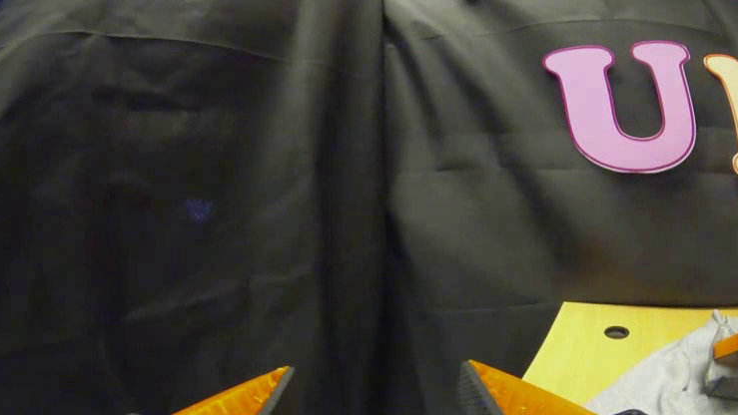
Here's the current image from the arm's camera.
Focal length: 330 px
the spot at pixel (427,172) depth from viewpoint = 734 mm
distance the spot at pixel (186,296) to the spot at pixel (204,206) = 128 mm
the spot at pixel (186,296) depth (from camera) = 325 mm
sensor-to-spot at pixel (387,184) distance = 752 mm
